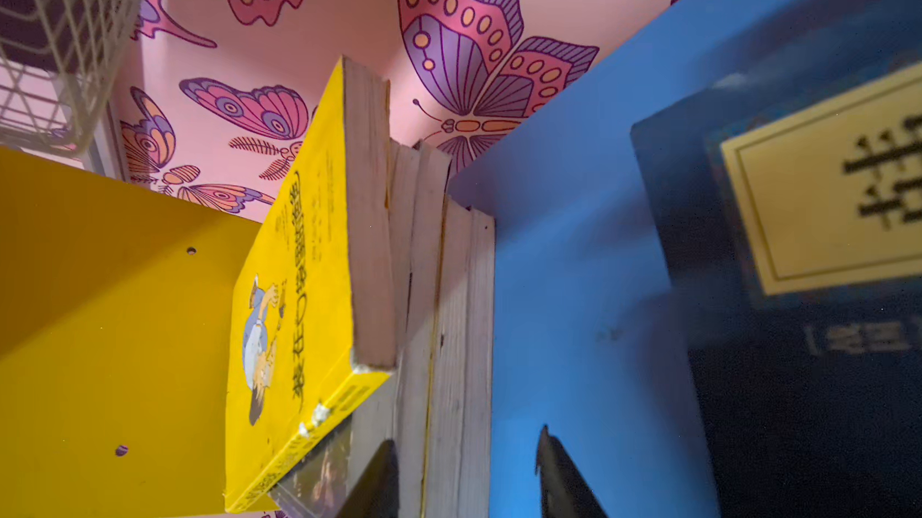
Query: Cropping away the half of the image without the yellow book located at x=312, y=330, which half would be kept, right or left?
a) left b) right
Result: a)
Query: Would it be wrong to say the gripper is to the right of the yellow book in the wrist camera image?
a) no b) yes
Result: a)
